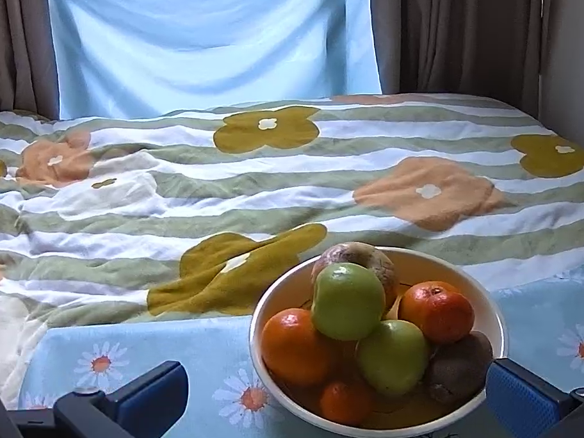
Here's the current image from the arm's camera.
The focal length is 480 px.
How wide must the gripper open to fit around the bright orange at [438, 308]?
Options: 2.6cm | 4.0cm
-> 4.0cm
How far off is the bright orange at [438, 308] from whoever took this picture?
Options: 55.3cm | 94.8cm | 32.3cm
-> 32.3cm
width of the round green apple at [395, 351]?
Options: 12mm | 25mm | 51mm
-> 51mm
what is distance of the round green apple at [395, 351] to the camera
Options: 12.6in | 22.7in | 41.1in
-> 12.6in
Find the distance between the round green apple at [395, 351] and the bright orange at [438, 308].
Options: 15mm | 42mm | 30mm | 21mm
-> 42mm
